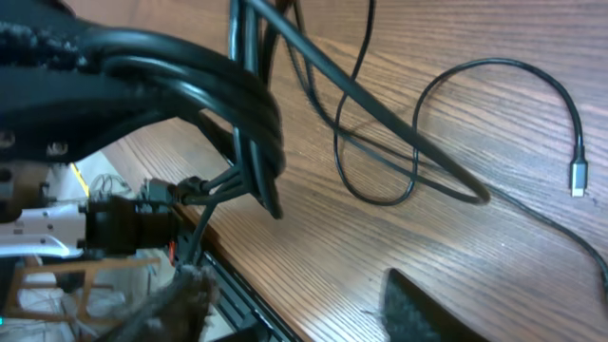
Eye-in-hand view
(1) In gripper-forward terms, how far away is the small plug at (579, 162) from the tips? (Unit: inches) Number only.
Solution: 6.7
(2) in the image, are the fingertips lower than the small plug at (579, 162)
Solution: yes
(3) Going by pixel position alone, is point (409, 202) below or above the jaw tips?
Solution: above
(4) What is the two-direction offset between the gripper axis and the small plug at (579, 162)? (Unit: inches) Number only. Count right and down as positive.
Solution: [9.3, 1.3]
